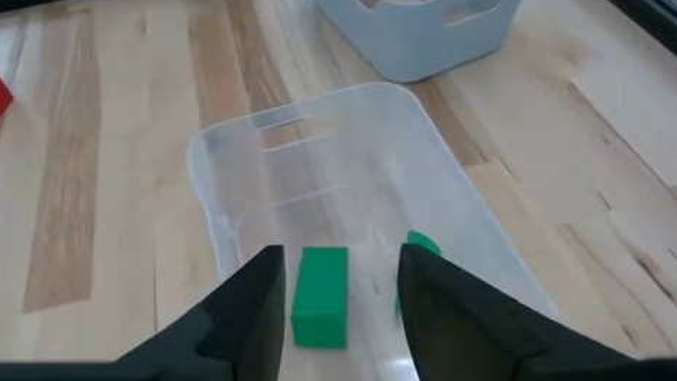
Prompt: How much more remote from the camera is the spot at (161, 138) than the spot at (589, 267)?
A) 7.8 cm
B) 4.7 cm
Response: A

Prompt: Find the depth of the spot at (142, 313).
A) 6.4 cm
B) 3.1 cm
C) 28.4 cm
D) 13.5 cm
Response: C

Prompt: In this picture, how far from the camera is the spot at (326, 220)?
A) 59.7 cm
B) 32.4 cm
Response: B

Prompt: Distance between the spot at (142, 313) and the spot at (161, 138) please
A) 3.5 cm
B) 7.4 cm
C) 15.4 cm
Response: C

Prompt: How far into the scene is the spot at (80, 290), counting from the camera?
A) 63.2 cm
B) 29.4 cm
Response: B

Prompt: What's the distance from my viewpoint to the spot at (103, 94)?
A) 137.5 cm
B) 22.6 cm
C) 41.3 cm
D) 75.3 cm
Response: C

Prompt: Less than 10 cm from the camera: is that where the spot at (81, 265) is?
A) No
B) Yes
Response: A

